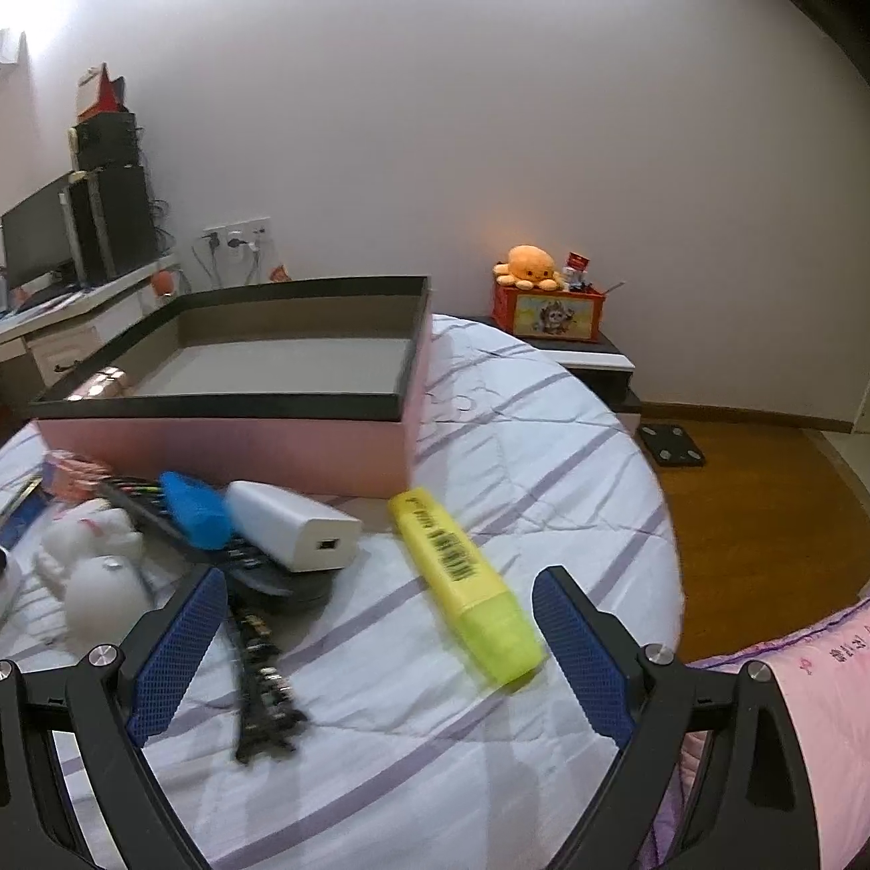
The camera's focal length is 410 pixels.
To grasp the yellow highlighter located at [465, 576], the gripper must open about 2.7 cm.
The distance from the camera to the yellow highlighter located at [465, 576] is 15.2 cm.
